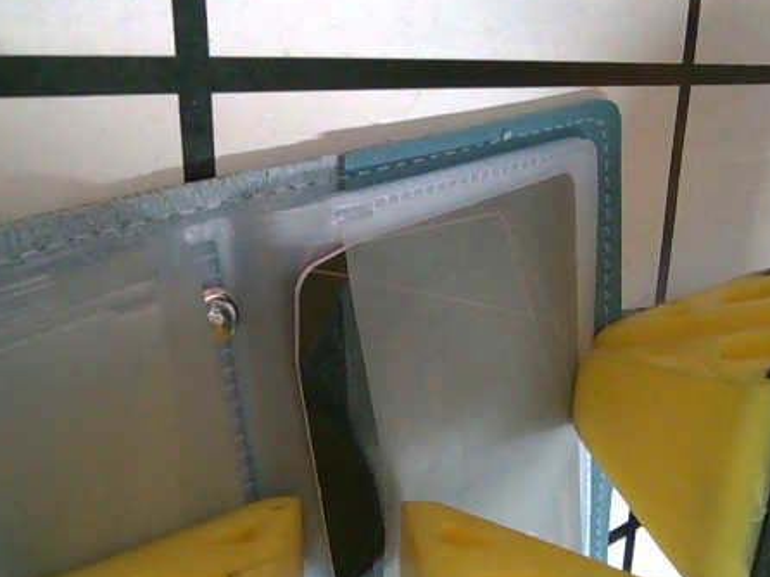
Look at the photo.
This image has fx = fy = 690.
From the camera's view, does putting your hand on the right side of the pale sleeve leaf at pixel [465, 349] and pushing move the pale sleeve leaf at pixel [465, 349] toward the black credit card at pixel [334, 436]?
yes
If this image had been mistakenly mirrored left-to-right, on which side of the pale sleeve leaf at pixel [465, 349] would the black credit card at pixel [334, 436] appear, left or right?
right
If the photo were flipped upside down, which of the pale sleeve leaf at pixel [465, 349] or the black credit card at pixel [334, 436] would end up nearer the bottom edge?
the pale sleeve leaf
